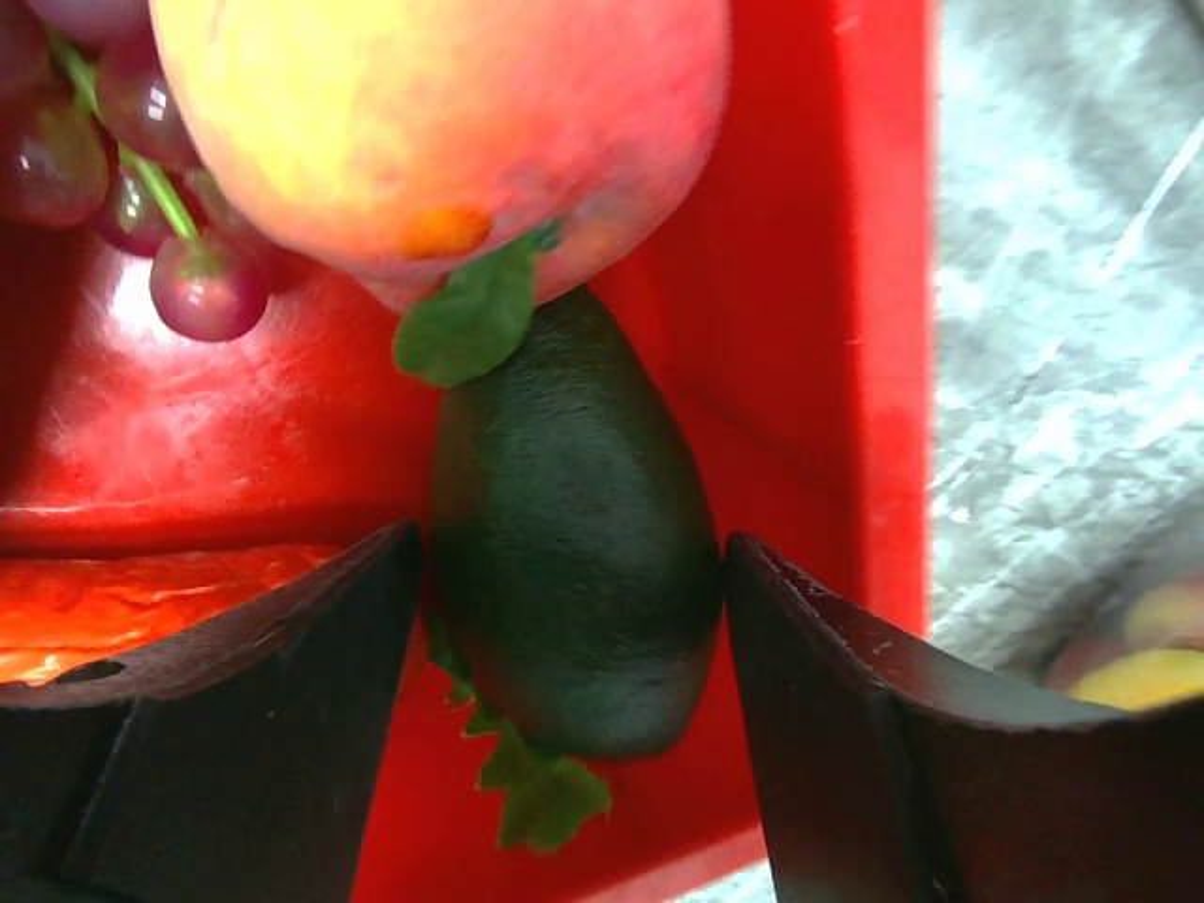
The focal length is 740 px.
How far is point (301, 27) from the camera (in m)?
0.073
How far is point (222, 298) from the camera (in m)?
0.122
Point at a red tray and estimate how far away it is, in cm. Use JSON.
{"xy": [776, 301], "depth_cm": 11.8}
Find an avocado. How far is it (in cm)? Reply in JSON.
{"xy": [574, 550], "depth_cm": 12.2}
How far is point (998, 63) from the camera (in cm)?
17.4
